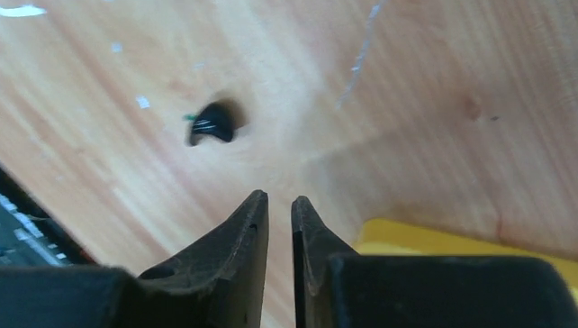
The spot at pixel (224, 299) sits 6.6cm from the camera.
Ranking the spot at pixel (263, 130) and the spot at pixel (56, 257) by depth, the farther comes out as the spot at pixel (56, 257).
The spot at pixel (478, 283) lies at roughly 3.3cm from the camera.
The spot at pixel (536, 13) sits 11.2cm from the camera.
